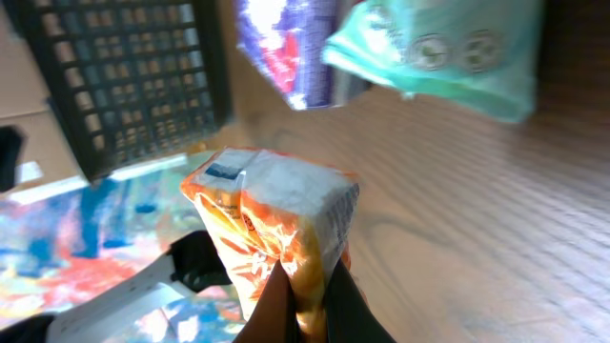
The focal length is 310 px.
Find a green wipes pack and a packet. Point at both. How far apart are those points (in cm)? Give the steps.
Green wipes pack: pixel (450, 49), depth ≈ 10.2 cm
Packet: pixel (274, 200), depth ≈ 8.4 cm
Offset across the image ≈ 7.5 cm
Depth offset = 10.2 - 8.4 = 1.8 cm
Total distance = sqrt(offset across the image^2 + depth offset^2) = sqrt(7.5^2 + 1.8^2) = 7.7 cm
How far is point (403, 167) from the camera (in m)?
0.192
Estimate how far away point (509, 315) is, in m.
0.149
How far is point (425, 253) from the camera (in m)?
0.195
